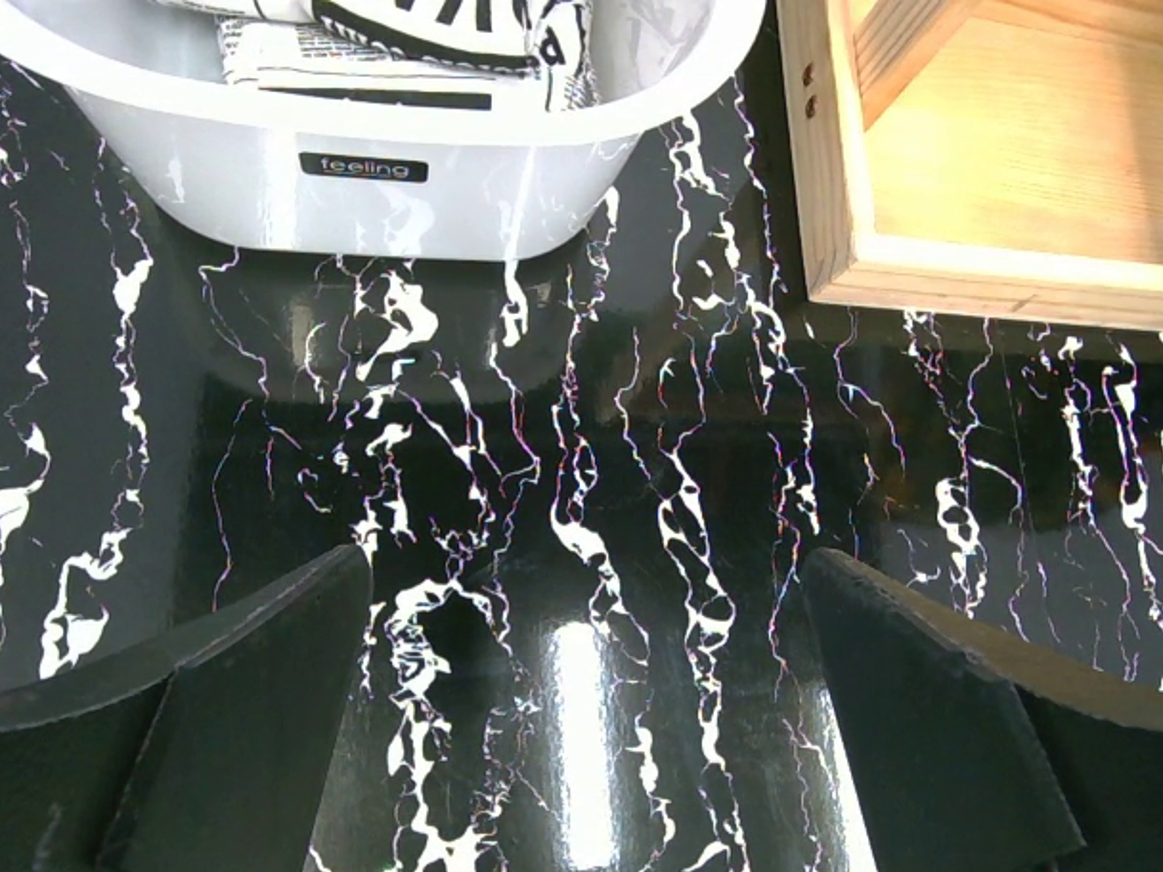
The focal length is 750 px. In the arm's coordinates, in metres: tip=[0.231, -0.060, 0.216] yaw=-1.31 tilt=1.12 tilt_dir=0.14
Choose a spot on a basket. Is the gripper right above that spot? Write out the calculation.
Basket: at (467, 182)
Spot straight below the gripper: (488, 611)
Offset right in the image ≈ -0.025 m
Offset up in the image ≈ 0.159 m
Image right, in the arm's axes = (cos(yaw), sin(yaw)) = (cos(-1.31), sin(-1.31)) = (0.258, -0.966)
Image up, in the arm's axes = (-sin(yaw), cos(yaw)) = (0.966, 0.258)
Move = offset right · image right + offset up · image up = -0.025 · (0.258, -0.966) + 0.159 · (0.966, 0.258) = (0.147, 0.065) m
New position = tip + move = (0.231, -0.060) + (0.147, 0.065) = (0.378, 0.005) m
Distance to move = √(0.147² + 0.065²) = 0.161 m
Lined up (within 0.02 m)? 0.161 ≥ 0.02, so no
